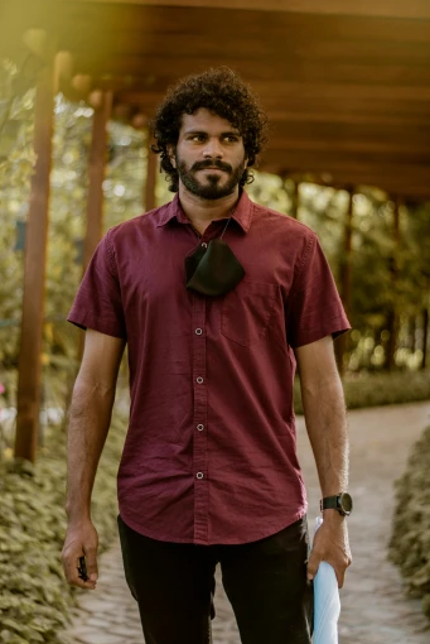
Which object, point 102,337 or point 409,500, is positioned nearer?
point 102,337

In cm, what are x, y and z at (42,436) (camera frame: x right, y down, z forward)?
(-116, 77, 731)

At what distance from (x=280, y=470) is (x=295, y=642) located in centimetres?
38

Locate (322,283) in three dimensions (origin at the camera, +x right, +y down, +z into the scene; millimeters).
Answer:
(249, -89, 2545)

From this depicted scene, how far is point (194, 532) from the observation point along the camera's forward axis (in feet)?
7.86

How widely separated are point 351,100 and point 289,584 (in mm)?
6513

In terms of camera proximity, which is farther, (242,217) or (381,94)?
(381,94)

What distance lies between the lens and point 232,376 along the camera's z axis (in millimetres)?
2446

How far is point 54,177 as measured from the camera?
29.6ft

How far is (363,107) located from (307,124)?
1574 mm

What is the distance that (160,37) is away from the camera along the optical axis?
646 cm

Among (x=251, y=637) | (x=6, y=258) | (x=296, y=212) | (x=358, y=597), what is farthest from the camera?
(x=296, y=212)

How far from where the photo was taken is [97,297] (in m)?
2.59

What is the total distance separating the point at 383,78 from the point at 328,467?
201 inches

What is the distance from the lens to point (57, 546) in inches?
207

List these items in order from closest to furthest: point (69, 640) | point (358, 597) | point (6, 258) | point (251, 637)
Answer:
point (251, 637)
point (69, 640)
point (358, 597)
point (6, 258)

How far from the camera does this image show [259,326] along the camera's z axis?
2470 mm

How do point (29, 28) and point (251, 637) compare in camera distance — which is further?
point (29, 28)

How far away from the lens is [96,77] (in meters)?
7.63

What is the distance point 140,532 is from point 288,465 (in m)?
0.37

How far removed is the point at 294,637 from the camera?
2.40 metres

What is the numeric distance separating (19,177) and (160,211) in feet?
9.46

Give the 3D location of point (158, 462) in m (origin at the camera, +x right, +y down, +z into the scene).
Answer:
(-0.13, 0.32, 2.46)
